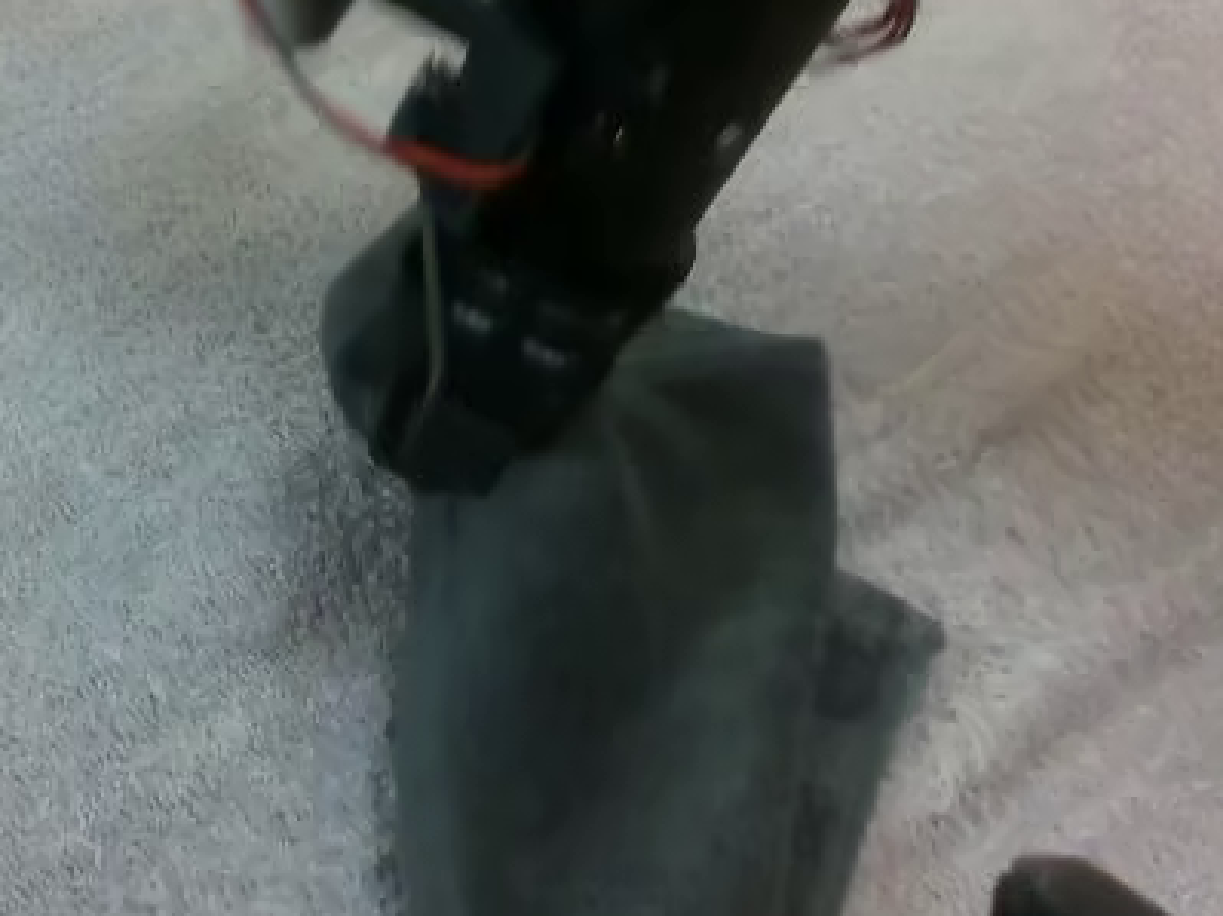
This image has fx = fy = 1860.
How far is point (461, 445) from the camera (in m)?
0.420
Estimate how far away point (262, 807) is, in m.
0.427
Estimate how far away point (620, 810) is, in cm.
43.4
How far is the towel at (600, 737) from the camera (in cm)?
45.7
